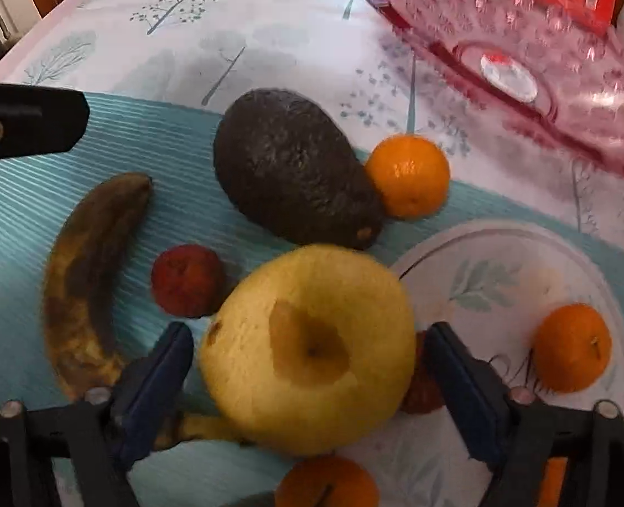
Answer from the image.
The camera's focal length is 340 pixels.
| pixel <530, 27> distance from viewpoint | 0.216 m |
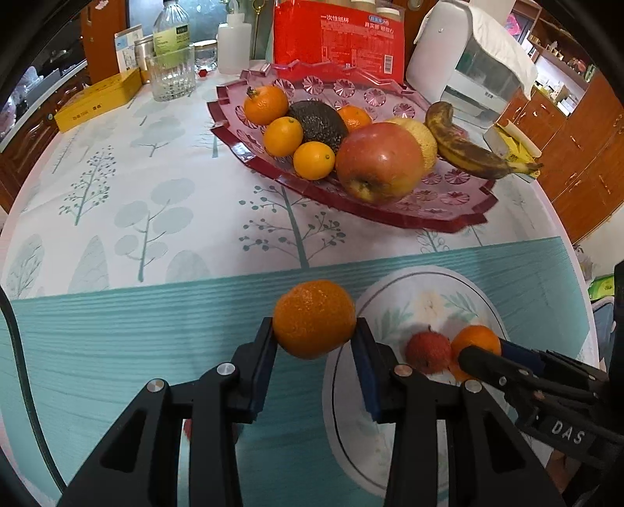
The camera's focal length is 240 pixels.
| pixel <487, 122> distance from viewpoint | 0.411 m |
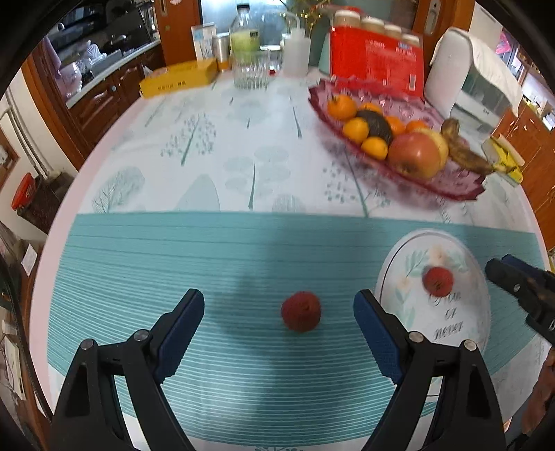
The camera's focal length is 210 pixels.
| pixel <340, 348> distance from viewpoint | 0.159 m |
